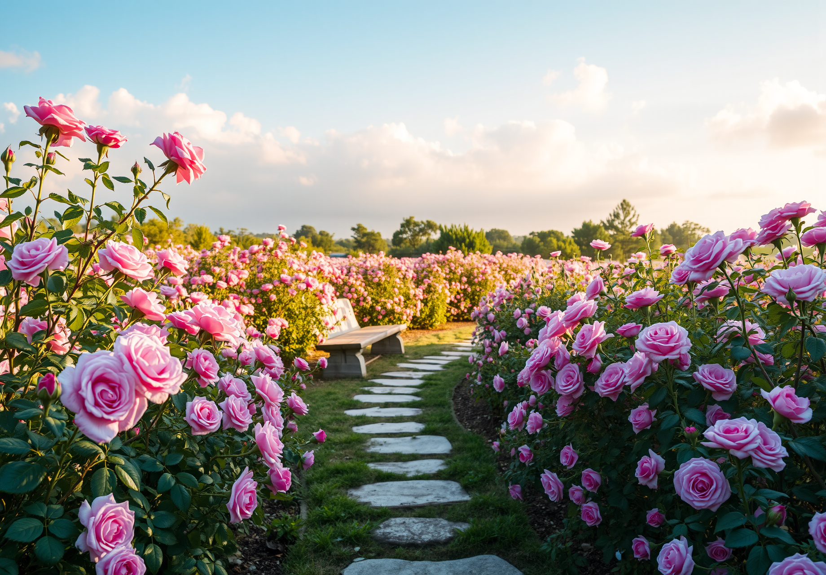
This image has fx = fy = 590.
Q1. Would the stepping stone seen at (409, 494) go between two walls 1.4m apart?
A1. yes

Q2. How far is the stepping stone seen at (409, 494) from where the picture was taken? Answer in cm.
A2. around 320.5cm

